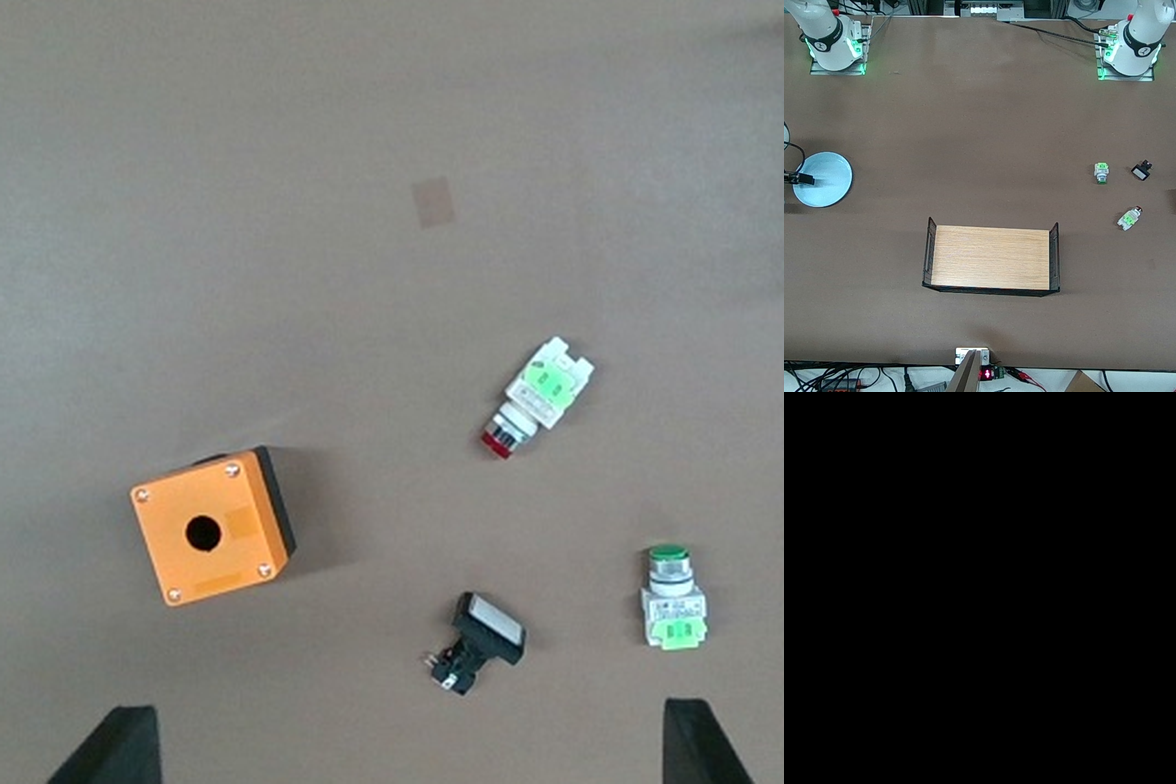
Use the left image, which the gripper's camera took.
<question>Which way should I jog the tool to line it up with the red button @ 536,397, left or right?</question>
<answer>Right, as far as I can tell.</answer>
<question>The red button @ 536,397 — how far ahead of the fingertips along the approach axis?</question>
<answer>The red button @ 536,397: 15.1 inches.</answer>
